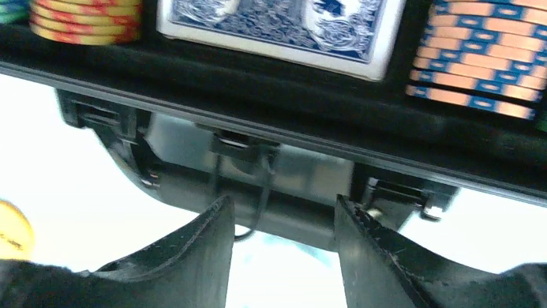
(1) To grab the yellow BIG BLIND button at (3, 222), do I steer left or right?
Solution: I'm going with left.
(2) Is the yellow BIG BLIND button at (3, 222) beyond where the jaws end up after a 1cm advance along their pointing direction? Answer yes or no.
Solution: Yes
